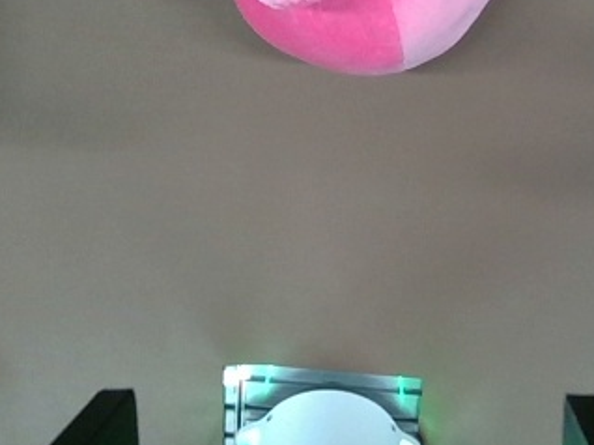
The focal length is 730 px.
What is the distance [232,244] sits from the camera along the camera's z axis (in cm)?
66.2

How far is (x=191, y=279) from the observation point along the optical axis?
0.687m

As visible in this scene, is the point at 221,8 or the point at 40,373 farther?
the point at 40,373

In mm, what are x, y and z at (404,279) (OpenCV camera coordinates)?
(98, 51, 661)

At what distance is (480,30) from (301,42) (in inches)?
7.11

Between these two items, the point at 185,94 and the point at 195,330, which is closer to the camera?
the point at 185,94

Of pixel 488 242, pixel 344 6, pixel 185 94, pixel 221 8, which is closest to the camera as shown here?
pixel 344 6

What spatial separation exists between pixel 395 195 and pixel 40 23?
0.312 meters

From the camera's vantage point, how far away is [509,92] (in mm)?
557

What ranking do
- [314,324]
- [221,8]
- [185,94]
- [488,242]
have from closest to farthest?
[221,8]
[185,94]
[488,242]
[314,324]

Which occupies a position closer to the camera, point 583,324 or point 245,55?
point 245,55

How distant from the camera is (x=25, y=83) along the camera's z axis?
1.984 feet

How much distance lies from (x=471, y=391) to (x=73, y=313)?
0.387 m

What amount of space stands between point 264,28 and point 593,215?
13.58 inches

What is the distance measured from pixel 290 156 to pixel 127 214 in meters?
0.155

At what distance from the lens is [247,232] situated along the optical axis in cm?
65.4

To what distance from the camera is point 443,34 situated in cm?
41.6

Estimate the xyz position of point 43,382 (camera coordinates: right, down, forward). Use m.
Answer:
(-0.244, 0.154, 0.770)

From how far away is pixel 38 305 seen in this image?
28.37 inches

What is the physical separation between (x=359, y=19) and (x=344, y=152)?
0.698ft

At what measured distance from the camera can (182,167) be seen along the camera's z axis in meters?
0.628

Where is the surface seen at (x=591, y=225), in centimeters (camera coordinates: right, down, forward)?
(25.8, 0.4, 61.0)

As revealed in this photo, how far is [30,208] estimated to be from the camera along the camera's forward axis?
66.6 cm
